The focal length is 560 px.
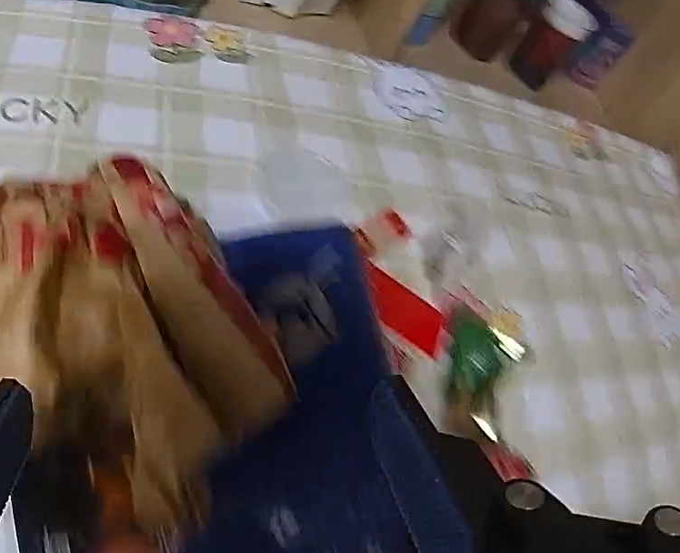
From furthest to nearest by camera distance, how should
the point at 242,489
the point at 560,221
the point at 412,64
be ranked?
1. the point at 412,64
2. the point at 560,221
3. the point at 242,489

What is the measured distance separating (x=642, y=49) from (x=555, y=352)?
1.784 ft

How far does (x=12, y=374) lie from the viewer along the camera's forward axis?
128 millimetres

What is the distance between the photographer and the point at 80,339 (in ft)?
0.445

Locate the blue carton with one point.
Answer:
(294,359)

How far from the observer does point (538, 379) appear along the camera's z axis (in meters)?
0.361

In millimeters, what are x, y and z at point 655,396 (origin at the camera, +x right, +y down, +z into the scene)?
(279, 104, 421)

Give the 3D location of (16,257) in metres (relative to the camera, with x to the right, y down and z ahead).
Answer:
(-0.091, -0.004, 0.140)

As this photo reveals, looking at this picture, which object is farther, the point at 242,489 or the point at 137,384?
the point at 242,489

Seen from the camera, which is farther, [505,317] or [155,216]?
[505,317]

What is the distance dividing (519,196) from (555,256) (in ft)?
0.197

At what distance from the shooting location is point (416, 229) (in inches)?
14.84

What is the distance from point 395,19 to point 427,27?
82 mm

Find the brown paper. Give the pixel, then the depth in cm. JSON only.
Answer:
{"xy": [66, 305], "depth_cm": 14.0}

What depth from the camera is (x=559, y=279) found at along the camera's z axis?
0.426 metres

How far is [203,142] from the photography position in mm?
332

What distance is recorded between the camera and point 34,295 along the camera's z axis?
135 millimetres

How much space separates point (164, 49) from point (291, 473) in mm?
306

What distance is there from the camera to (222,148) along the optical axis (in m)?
0.336
